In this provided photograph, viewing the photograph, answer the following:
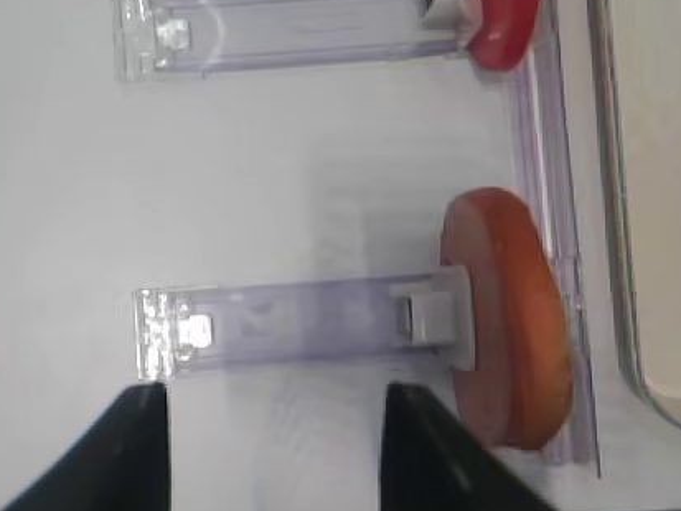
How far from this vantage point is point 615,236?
35.5 cm

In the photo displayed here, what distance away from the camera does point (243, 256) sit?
34.0cm

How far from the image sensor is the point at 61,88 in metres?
0.34

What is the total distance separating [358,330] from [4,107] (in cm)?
17.8

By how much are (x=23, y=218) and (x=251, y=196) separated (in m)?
0.10

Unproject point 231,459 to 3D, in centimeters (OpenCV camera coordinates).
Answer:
(-4.6, 8.5, 33.8)

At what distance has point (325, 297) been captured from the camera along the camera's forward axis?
1.123 feet

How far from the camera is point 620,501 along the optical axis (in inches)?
13.98

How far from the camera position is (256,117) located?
34.4 cm

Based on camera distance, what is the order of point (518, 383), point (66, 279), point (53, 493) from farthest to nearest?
point (66, 279)
point (518, 383)
point (53, 493)

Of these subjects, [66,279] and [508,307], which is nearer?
[508,307]

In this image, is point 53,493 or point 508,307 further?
point 508,307

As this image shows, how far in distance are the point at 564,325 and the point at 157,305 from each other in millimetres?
167

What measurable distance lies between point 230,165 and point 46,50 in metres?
0.09

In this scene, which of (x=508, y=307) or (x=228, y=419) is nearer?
(x=508, y=307)

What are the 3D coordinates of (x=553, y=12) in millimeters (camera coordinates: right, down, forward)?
(90, -103, 351)

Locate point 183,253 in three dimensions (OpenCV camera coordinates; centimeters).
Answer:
(-6.6, -0.1, 33.8)

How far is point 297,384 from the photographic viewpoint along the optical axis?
341 millimetres

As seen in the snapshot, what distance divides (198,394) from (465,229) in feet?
0.44

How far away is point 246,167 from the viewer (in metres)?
0.34

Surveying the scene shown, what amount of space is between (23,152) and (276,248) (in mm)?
115

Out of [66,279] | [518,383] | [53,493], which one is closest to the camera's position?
[53,493]

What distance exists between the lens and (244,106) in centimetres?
34.3
